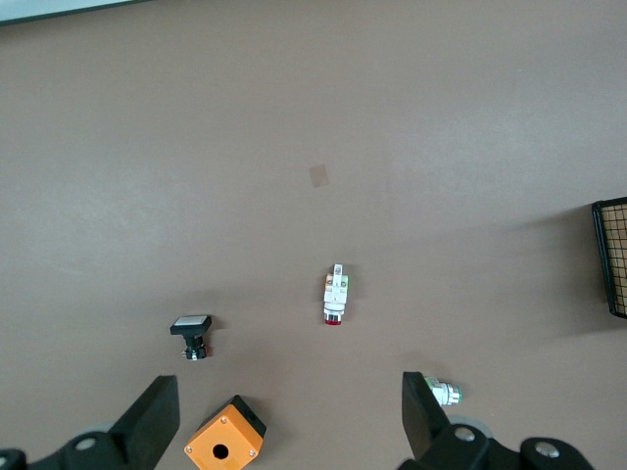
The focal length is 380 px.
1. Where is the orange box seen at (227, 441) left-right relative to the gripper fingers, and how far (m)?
The lateral move that lines the hand up with the orange box seen at (227, 441) is 0.107 m left.
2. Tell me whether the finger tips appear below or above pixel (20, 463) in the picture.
The finger tips appear above pixel (20, 463) in the picture.
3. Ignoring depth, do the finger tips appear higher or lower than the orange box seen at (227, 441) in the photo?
The finger tips are higher in the photo.
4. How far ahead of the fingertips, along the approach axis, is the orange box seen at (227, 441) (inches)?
Along the tool axis, the orange box seen at (227, 441) sits beyond the tool tip by 12.2 in.
